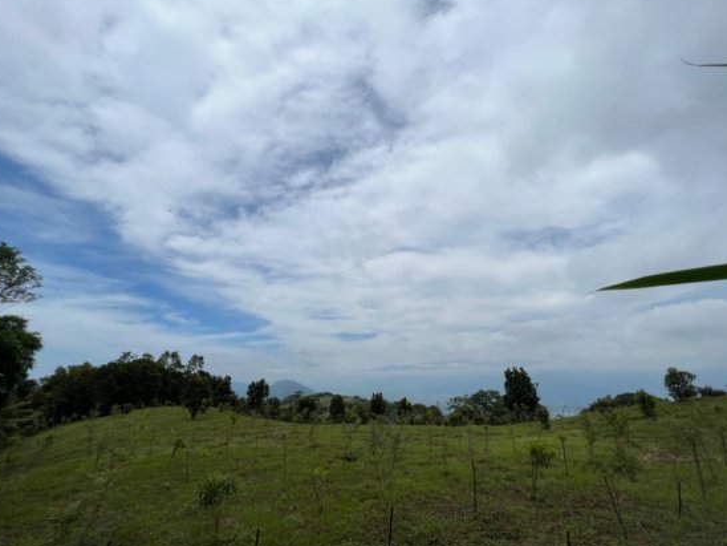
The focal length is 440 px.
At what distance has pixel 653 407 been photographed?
22.8 metres

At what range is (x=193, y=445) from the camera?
21.2 metres

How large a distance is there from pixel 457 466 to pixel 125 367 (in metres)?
42.0

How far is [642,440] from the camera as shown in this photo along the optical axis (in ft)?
60.4

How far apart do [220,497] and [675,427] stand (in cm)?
1440

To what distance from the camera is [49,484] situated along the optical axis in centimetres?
1686

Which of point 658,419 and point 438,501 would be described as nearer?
point 438,501

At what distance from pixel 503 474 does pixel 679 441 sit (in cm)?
635

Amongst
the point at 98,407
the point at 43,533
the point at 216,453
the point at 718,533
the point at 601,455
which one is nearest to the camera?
the point at 718,533

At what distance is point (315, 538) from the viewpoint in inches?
410

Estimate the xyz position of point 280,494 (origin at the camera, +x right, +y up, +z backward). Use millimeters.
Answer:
(-2562, -6848, -13545)

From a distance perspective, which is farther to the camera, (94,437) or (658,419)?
(94,437)

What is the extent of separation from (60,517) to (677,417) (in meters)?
20.9

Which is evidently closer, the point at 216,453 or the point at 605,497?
the point at 605,497

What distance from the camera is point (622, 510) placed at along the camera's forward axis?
1135 cm

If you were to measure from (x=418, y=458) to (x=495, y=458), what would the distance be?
2.88 meters

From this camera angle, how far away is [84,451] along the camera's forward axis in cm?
2270

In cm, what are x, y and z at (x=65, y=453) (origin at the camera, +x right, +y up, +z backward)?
(-1575, -958, -2310)

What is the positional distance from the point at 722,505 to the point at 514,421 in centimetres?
1982

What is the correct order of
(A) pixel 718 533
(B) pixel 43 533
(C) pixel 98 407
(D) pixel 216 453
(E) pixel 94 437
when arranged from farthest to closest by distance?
(C) pixel 98 407 → (E) pixel 94 437 → (D) pixel 216 453 → (B) pixel 43 533 → (A) pixel 718 533

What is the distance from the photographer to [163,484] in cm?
1530

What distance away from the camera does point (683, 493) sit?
12.5 m

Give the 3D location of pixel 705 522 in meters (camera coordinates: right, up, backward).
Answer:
(8.21, -6.02, -10.73)
